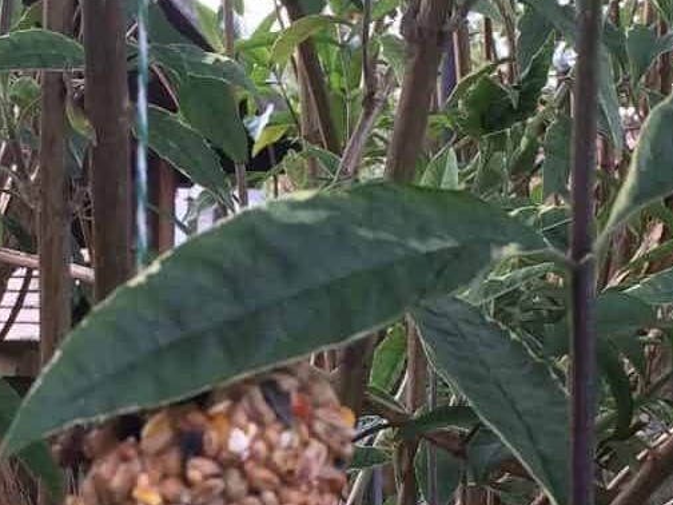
Tell me the distance from the viewpoint to the green leaf at pixel (265,295). Roughly is fine. Spell it out.
forty-one centimetres
